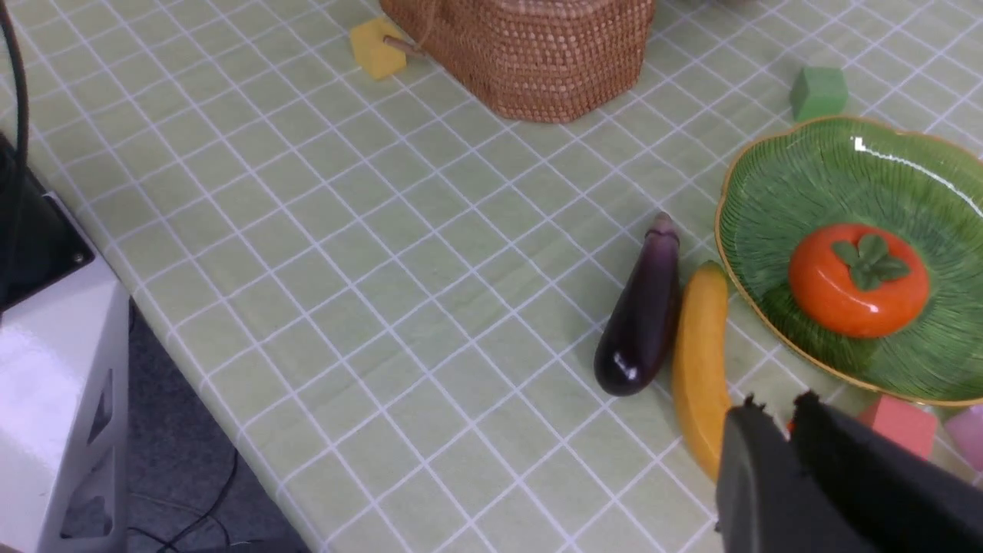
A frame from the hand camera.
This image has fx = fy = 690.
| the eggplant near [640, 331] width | 4.3 cm |
